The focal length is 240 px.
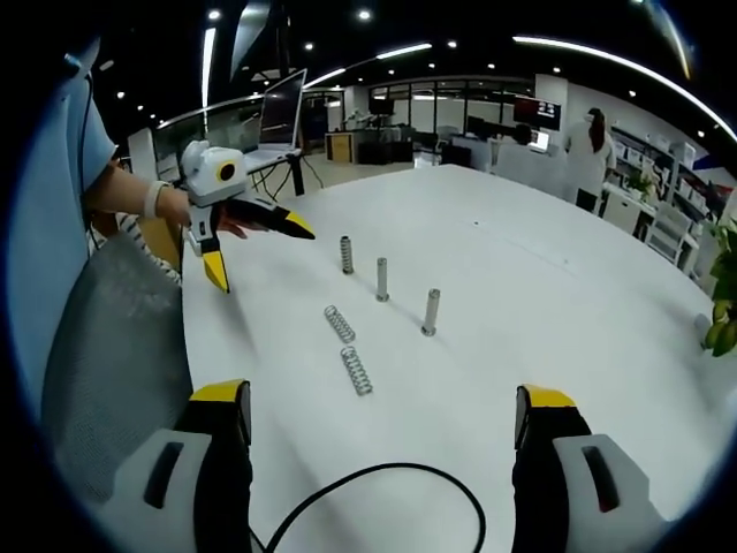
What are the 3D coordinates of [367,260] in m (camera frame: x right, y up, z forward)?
(-0.017, 0.034, 0.392)

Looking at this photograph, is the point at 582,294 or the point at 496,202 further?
the point at 496,202

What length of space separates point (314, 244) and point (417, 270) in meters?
0.198

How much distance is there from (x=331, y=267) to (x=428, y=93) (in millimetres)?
6169

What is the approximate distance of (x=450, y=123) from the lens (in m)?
4.634

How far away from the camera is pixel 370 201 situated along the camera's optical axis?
626 millimetres

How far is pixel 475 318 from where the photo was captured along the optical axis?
0.284 meters

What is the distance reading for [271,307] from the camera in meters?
0.308

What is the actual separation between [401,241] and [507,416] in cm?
33.9

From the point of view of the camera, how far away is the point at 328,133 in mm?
4533

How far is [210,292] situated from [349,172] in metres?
4.202

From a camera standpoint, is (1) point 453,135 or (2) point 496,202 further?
(1) point 453,135

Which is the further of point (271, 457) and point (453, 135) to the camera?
point (453, 135)

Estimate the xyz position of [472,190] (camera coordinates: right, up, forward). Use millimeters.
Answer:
(309, 300, 723)

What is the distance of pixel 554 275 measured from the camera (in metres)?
0.349

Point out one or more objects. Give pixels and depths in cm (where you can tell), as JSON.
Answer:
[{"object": "mesh chair", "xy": [109, 347]}, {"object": "sprung pin", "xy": [347, 255], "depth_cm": 34.2}]

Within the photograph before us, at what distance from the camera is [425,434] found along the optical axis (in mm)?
177

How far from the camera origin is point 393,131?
4.619 metres
